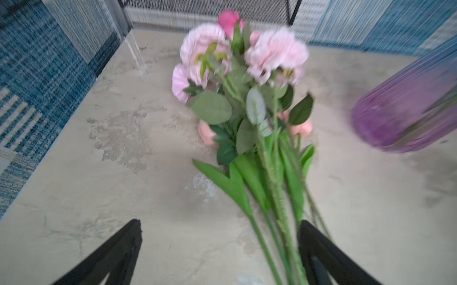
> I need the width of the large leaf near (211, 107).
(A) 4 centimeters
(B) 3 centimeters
(A)
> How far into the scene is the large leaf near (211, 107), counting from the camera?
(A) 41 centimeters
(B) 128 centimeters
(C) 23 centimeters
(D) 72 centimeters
(C)
